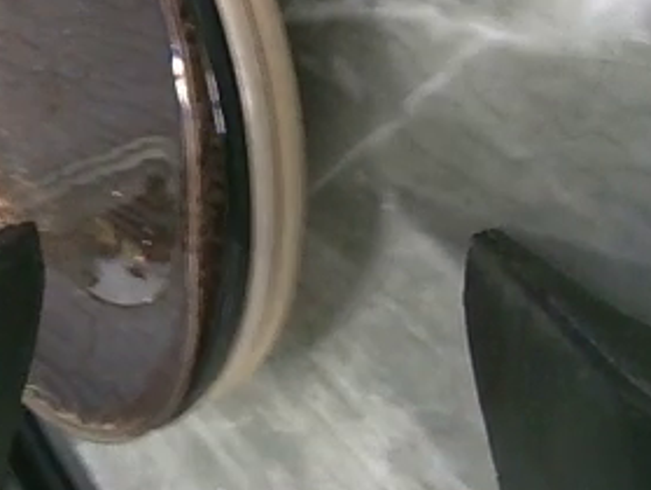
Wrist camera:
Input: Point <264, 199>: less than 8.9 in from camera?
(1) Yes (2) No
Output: 1
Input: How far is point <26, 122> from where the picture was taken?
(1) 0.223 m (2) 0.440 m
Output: 1
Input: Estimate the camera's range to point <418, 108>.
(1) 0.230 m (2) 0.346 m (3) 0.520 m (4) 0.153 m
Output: 4
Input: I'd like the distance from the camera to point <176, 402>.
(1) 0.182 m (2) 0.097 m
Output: 1
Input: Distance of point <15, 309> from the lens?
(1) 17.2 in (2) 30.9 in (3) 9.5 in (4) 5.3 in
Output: 4
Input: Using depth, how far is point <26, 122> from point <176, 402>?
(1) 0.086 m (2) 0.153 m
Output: 1
